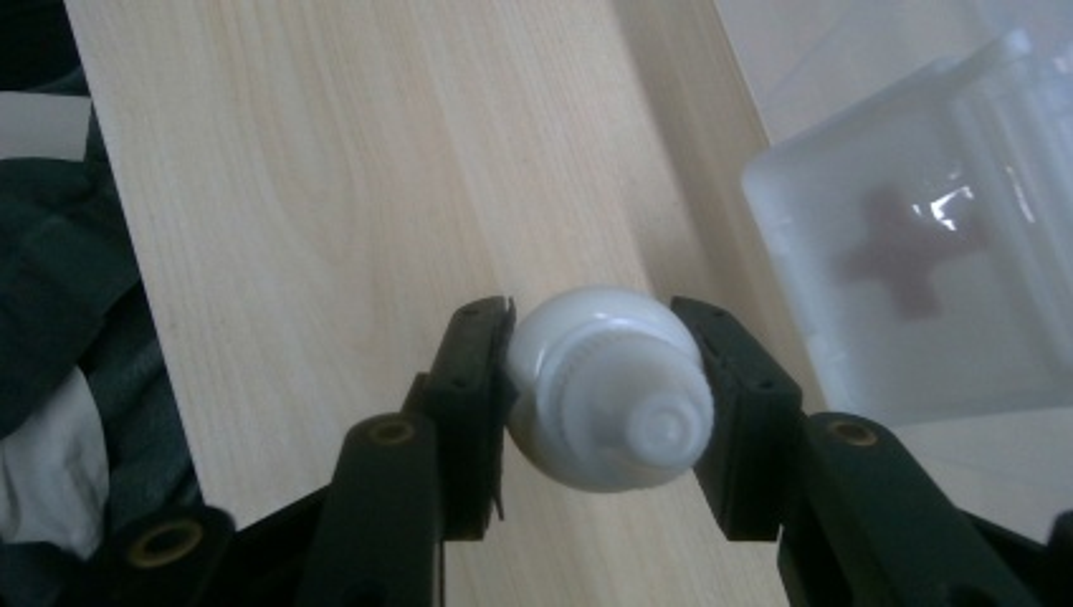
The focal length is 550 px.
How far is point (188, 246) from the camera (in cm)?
17.7
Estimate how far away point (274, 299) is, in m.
0.176
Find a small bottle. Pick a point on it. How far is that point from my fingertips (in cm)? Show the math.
Where the fingertips would meet: pixel (579, 335), depth ~ 11.2 cm
Small bottle: pixel (613, 413), depth ~ 6.9 cm
Forward = object depth - fingertip depth = 6.9 - 11.2 = -4.3 cm
Right of the fingertips ~ 0.1 cm
Down from the fingertips ~ 0.7 cm
Total distance = sqrt(forward**2 + right**2 + down**2) = sqrt((-4.3)**2 + 0.1**2 + 0.7**2) = 4.4 cm
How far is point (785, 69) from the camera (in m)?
0.188
